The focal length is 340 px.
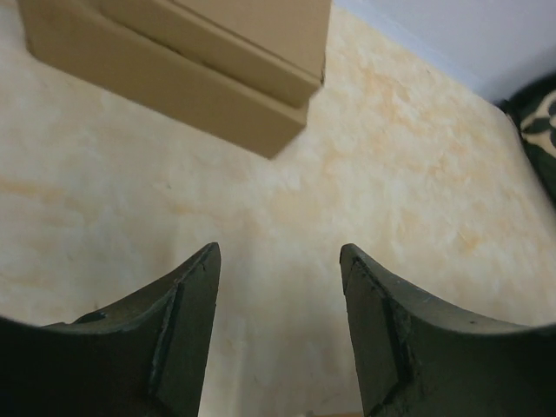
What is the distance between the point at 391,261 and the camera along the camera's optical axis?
1.058ft

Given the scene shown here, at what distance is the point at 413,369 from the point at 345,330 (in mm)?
218

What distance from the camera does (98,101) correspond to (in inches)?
9.37

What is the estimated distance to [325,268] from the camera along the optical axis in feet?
0.94

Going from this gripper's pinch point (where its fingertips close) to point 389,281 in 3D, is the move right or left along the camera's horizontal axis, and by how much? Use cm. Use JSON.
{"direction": "right", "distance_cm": 3.1}

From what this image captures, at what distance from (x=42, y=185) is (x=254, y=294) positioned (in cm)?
15.4

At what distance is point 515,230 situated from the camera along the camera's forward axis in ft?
1.45

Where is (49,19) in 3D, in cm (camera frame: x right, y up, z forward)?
(-13.5, 11.0, 19.5)

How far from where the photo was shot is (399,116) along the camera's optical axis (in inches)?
15.66

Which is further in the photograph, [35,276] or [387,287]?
[35,276]

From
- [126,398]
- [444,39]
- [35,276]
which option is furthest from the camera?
[444,39]

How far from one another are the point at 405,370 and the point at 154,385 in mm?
55

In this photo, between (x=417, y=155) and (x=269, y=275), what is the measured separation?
24.0 centimetres

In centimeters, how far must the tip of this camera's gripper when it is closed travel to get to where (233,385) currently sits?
12.7

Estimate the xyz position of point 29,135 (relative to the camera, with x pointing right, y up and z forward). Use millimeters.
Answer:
(-159, 46, 211)

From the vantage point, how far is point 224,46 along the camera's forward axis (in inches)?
7.79

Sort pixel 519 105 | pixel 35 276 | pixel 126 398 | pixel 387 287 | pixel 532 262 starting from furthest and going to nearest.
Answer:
pixel 519 105
pixel 532 262
pixel 35 276
pixel 387 287
pixel 126 398

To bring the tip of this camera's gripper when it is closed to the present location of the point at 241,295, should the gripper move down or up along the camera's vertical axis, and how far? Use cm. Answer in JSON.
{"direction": "down", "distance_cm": 4.3}

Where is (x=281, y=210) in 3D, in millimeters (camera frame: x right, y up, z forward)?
(-1, -1, 282)

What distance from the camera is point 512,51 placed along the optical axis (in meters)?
0.47

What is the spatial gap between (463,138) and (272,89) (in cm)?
33.8

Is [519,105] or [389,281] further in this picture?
[519,105]

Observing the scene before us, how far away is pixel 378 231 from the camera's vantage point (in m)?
0.33

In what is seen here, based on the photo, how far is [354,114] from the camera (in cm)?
36.2

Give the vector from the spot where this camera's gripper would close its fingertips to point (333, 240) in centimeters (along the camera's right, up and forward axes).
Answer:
(4.3, -0.8, 14.8)

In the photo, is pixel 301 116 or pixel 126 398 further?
pixel 301 116
